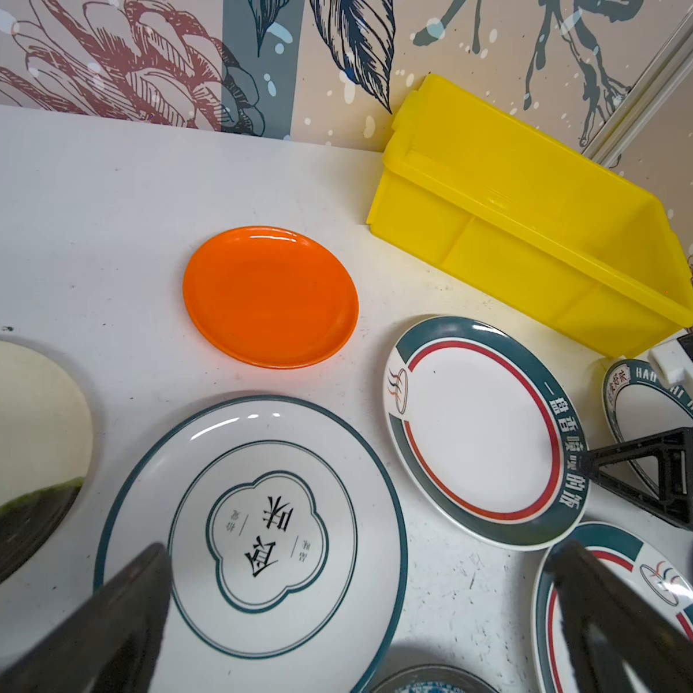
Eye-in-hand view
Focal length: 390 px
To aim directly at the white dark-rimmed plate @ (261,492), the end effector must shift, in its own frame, down.
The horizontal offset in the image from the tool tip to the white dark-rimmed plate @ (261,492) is 6.7 centimetres to the left.
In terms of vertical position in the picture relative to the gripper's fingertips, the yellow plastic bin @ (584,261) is further up.
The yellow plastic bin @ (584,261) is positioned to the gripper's right.
